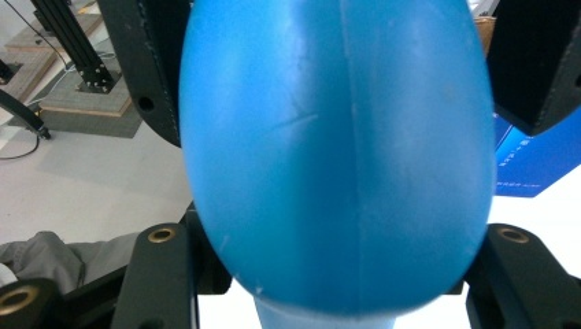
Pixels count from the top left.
Q: What's the distance to point <259, 284> from the camera position in centimetres? Roughly is fine.
A: Somewhere near 6 cm.
Q: Not the pixel distance, the real one: how far is the blue plastic bottle @ <339, 151> from point <373, 192> in centimetres? Roughly is fine.
A: roughly 1 cm
Q: How far does point <250, 203> lie from the point of view of this shot in centimetres? Roughly is fine.
A: 6 cm or so.
